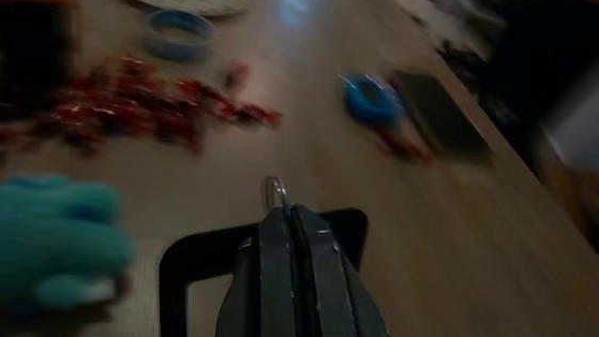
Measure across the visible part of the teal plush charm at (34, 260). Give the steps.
True size ≈ 8.0 cm
Edge pixels: (34, 176), (34, 310)
Apparent size = 310 - 176 = 134 px
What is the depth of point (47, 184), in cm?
26.1
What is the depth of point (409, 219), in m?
0.37
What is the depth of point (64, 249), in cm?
23.2
